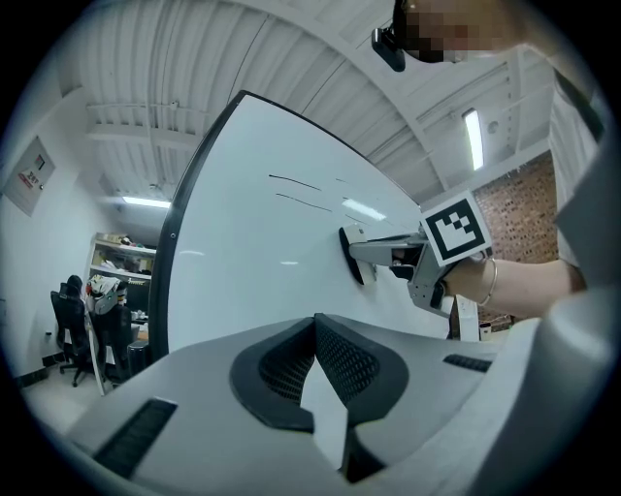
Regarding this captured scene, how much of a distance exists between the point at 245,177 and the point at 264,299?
0.176 m

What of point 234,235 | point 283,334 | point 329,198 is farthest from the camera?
point 329,198

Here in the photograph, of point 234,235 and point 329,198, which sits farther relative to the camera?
point 329,198

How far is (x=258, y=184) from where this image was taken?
0.207m

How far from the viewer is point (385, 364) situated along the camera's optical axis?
4.8cm

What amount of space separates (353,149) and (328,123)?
126.4cm

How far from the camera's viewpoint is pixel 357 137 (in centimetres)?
148.6

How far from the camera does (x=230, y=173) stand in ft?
0.605

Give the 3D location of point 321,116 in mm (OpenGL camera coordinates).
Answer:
(107, 1379, -1238)

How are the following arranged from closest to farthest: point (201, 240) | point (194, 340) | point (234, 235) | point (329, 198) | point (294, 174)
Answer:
point (194, 340) < point (201, 240) < point (234, 235) < point (294, 174) < point (329, 198)

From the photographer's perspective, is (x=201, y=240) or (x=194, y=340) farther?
(x=201, y=240)

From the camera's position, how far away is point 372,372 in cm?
5.1

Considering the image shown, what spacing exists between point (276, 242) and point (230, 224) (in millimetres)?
63

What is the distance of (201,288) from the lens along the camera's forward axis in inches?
4.94

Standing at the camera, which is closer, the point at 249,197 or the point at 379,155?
the point at 249,197

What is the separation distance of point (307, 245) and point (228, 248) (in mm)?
111

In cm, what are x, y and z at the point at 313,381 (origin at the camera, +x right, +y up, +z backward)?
(0.3, -17.2, -14.8)

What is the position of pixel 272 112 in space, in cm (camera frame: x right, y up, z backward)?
(-10.4, 35.6, -29.9)

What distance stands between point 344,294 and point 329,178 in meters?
0.258

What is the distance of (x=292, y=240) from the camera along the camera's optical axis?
0.210 meters

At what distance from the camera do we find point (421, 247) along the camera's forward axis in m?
0.156

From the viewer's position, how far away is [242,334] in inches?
2.92

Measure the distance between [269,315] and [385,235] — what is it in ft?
1.216
